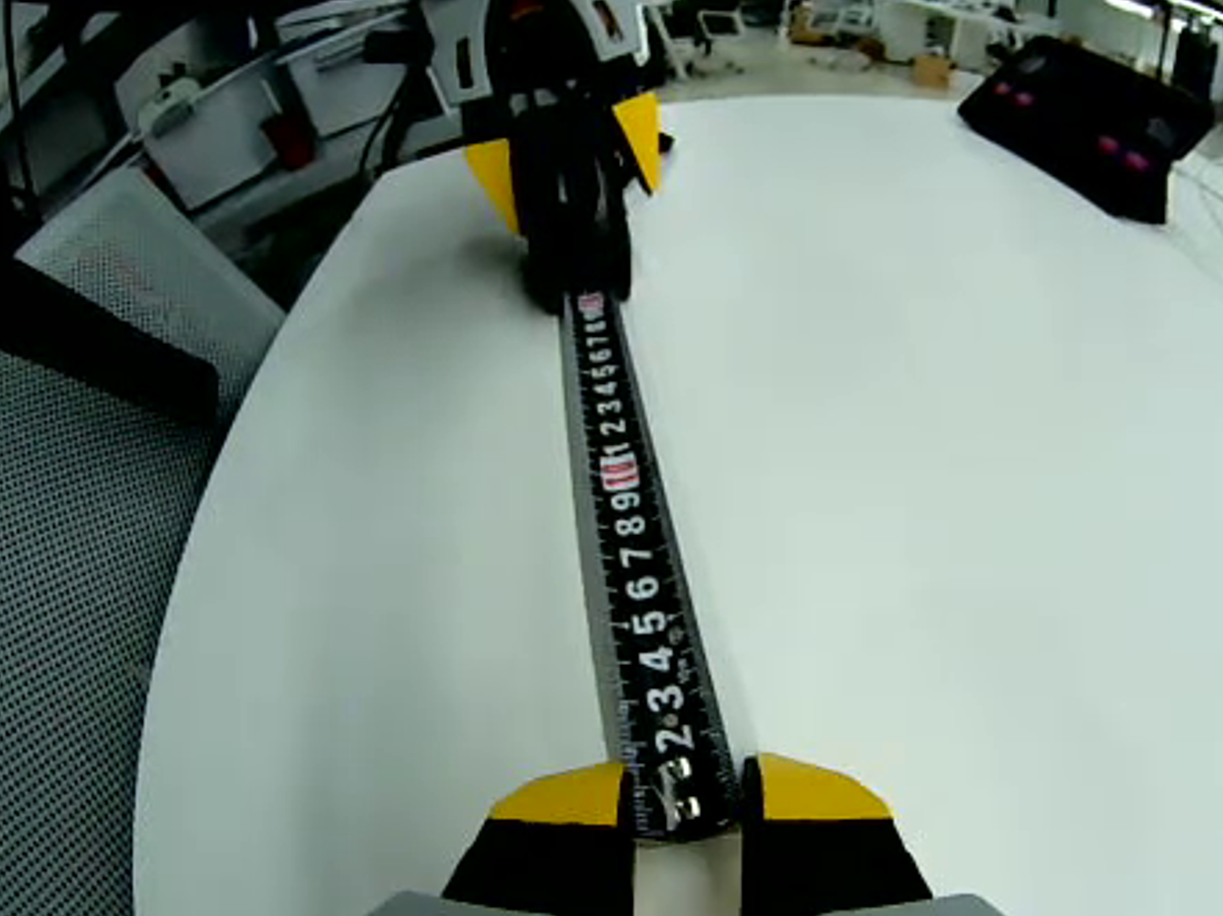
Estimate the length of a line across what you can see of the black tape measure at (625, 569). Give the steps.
Actual size ≈ 2.5 cm
Endpoints: (588, 579), (679, 556)
Size in the image = √((679 - 588)² + (579 - 556)²) = 94 px
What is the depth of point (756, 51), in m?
3.461
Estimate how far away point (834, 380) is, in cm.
21.0
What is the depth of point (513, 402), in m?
0.216
